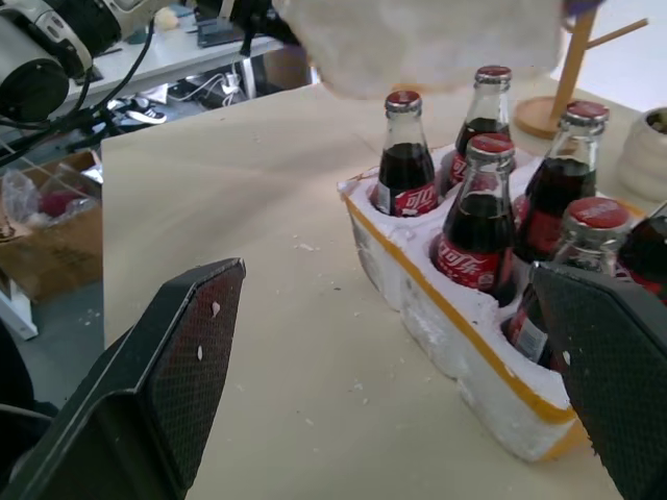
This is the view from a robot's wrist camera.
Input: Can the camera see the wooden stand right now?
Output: Yes.
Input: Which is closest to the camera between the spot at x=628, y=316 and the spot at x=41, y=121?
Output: The spot at x=628, y=316.
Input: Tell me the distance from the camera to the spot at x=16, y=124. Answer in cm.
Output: 34.0 cm.
